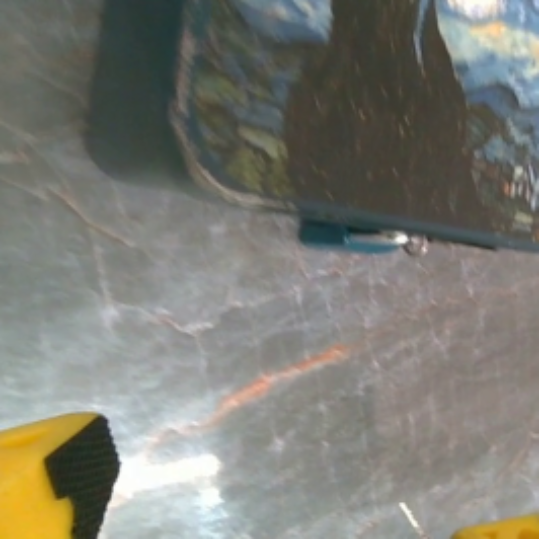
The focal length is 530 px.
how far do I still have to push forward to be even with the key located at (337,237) 8.4 centimeters
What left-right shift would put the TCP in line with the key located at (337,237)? left by 0.7 centimeters
